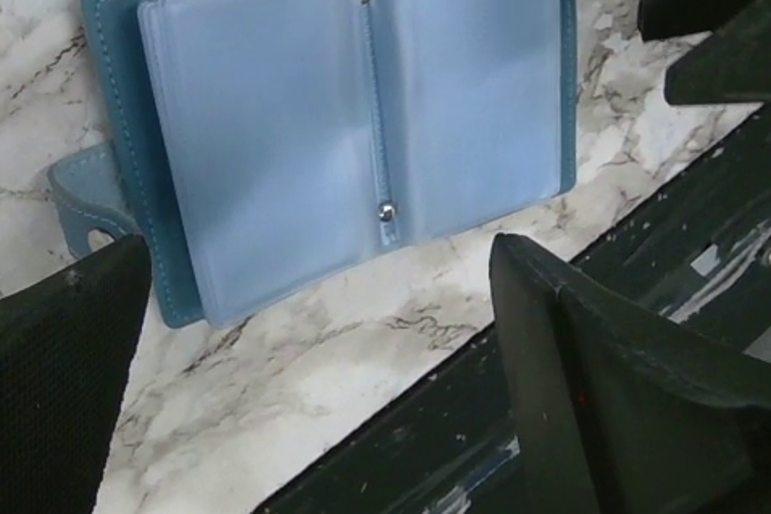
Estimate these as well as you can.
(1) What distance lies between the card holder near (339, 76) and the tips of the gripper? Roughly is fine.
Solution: Roughly 73 mm
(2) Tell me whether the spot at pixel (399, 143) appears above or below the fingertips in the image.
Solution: Above
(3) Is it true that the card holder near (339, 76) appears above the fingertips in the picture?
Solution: Yes
